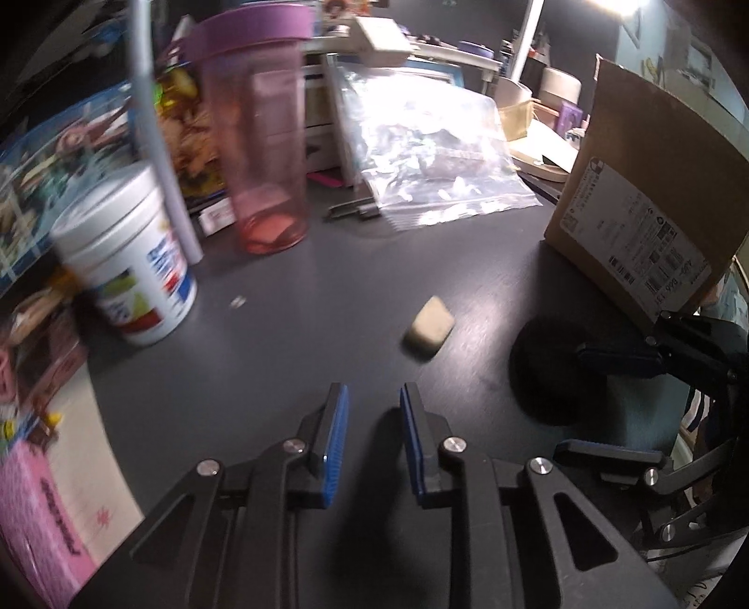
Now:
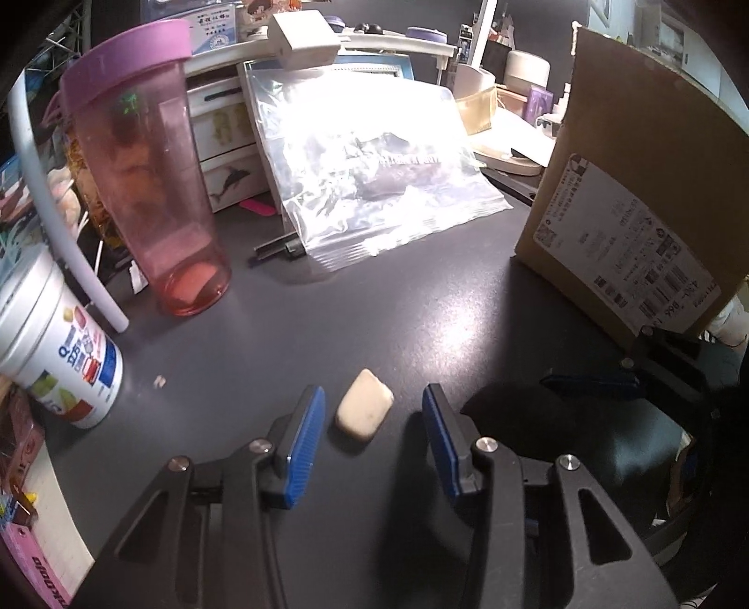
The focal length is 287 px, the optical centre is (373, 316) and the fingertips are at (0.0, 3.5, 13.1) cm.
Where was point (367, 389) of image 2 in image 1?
[435, 310]
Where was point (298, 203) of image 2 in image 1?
[373, 174]
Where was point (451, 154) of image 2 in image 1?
[493, 155]
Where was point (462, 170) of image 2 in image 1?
[501, 169]
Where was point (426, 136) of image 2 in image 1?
[473, 137]
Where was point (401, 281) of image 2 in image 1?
[451, 250]
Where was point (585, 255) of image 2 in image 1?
[601, 239]
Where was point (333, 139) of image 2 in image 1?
[401, 129]
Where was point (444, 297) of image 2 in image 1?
[485, 269]
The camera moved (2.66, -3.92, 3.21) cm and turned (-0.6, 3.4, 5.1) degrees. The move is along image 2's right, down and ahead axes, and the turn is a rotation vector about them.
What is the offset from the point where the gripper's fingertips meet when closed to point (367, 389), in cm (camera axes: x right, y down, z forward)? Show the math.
In image 1: (435, 310)
Lens distortion: small
Without the rotation = (435, 310) rotated by (0.6, -3.4, -5.1) degrees = (417, 302)
Disparity in y = 302 - 389 = -87 px
Pixels from centre = 302 - 316 = -14 px
Depth = (focal length * move down - pixels from centre * move ahead) / disparity = (287 * (-3.92) - (-14) * 3.21) / (-87) = (-1125.04 - (-44.94)) / (-87) = -1080.1 / (-87) = 12.4 cm
Right of the camera = (x - centre x) * depth / focal length = (367 - 373) * 12.4 / 287 = -0.3 cm
Down from the camera = (y - centre y) * depth / focal length = (389 - 316) * 12.4 / 287 = 3.2 cm
From the fingertips = (right, down, depth) - fingertips = (-0.3, 3.2, 12.4) - (0.0, 3.5, 13.1) = (-0.3, -0.3, -0.7) cm
Would the fingertips close on that exact spot? yes
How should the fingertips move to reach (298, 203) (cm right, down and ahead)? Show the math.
In image 1: (373, 174)
Lens distortion: too large to triangulate
Depth by eye: about 17.3 cm
Right of the camera: about -4.9 cm
Down from the camera: about -7.4 cm
From the fingertips = (right, down, depth) - fingertips = (-4.9, -7.4, 17.3) - (0.0, 3.5, 13.1) = (-4.9, -10.9, 4.2) cm
Would the fingertips close on that exact spot? no
